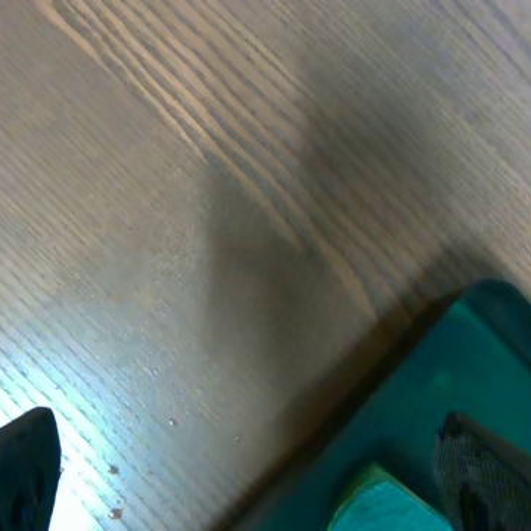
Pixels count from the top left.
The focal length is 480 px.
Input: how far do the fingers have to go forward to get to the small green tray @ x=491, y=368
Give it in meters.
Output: 0.16
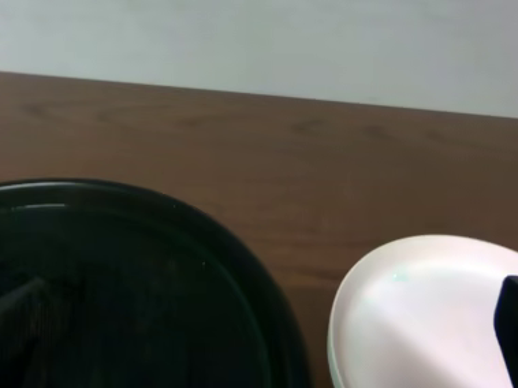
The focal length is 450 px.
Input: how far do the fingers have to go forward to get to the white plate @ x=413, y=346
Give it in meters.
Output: 0.14
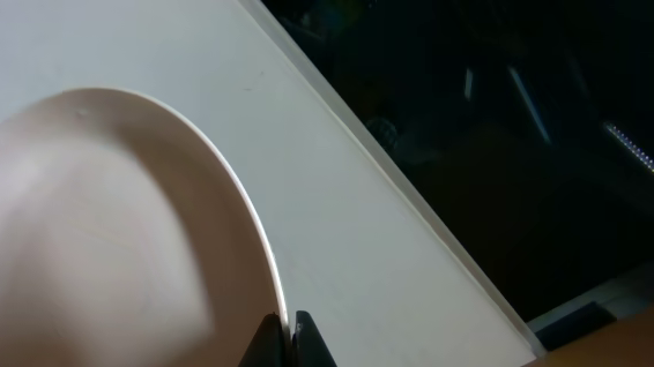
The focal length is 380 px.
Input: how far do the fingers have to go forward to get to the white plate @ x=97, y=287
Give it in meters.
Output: 0.04
